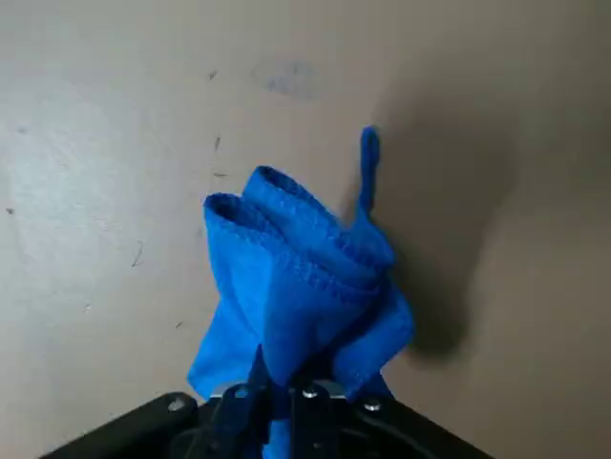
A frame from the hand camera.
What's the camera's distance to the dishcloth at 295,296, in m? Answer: 0.125 m
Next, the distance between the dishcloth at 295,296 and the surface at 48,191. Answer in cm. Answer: 19.5 cm
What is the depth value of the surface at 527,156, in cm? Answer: 20.2 cm
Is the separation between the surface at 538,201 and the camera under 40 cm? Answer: yes
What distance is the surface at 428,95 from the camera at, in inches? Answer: 7.7 in
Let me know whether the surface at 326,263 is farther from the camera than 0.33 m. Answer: no
